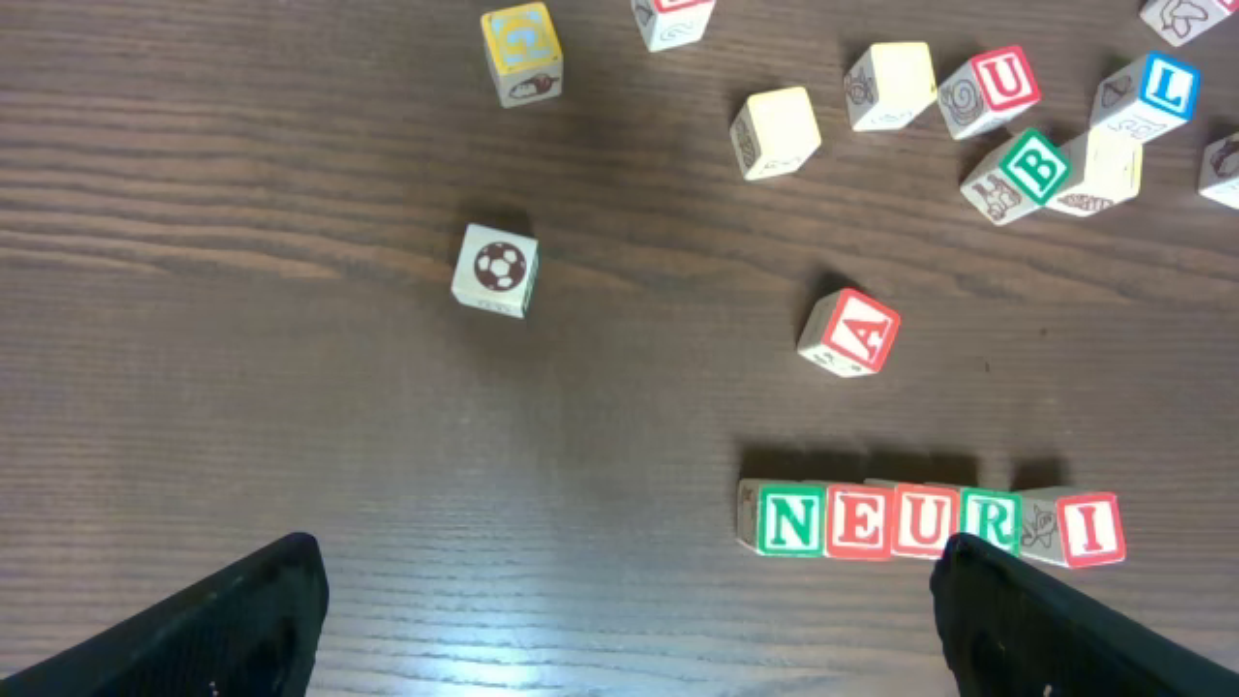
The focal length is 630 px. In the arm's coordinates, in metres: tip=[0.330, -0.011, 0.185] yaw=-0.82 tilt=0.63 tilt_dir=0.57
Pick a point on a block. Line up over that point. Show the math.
Block: pixel (517, 30)
Where the gripper would land: (564, 492)
Offset right in the picture ≈ -0.027 m
Offset up in the picture ≈ 0.201 m
Picture right, in the arm's axes = (cos(yaw), sin(yaw)) = (cos(-0.82), sin(-0.82)) = (0.682, -0.731)
Picture up, in the arm's axes = (-sin(yaw), cos(yaw)) = (0.731, 0.682)
Move = offset right * picture right + offset up * picture up = -0.027 * (0.682, -0.731) + 0.201 * (0.731, 0.682) = (0.129, 0.157) m
New position = tip + move = (0.330, -0.011) + (0.129, 0.157) = (0.459, 0.146) m
Distance to move = sqrt(0.129^2 + 0.157^2) = 0.203 m
Already lined up (within 0.02 m)? 0.203 >= 0.02, so no
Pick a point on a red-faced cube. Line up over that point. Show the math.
Red-faced cube: pixel (848, 332)
Where the gripper would land: (564, 492)
Offset right in the picture ≈ 0.123 m
Offset up in the picture ≈ 0.071 m
Picture right, in the arm's axes = (cos(yaw), sin(yaw)) = (cos(-0.82), sin(-0.82)) = (0.682, -0.731)
Picture up, in the arm's axes = (-sin(yaw), cos(yaw)) = (0.731, 0.682)
Move = offset right * picture right + offset up * picture up = 0.123 * (0.682, -0.731) + 0.071 * (0.731, 0.682) = (0.136, -0.041) m
New position = tip + move = (0.330, -0.011) + (0.136, -0.041) = (0.466, -0.052) m
Distance to move = sqrt(0.136^2 + (-0.041)^2) = 0.142 m
Already lined up (within 0.02 m)? 0.142 >= 0.02, so no
